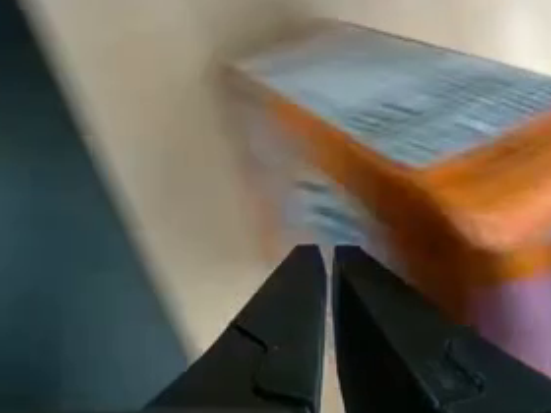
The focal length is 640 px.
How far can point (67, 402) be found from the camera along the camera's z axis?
0.847 feet

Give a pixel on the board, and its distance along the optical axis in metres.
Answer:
[146,0], 0.172 metres

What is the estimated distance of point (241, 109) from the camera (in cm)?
18.5

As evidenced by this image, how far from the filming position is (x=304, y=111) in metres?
0.135

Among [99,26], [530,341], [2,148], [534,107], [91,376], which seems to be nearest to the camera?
[530,341]

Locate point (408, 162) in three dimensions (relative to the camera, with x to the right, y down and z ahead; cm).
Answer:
(2.2, -0.7, 10.5)

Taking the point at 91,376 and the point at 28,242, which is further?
the point at 91,376

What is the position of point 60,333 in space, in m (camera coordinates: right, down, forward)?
(-0.082, 0.048, 0.246)

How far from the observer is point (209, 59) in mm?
184

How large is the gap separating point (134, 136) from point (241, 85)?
34 millimetres

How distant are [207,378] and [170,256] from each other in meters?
0.140

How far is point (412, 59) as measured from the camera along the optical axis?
14.8 cm

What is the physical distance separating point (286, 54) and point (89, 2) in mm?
55

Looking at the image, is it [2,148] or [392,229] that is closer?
[392,229]

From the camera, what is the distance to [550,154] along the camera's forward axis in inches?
3.85

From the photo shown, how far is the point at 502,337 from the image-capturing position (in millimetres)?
90

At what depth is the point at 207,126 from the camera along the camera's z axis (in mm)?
191
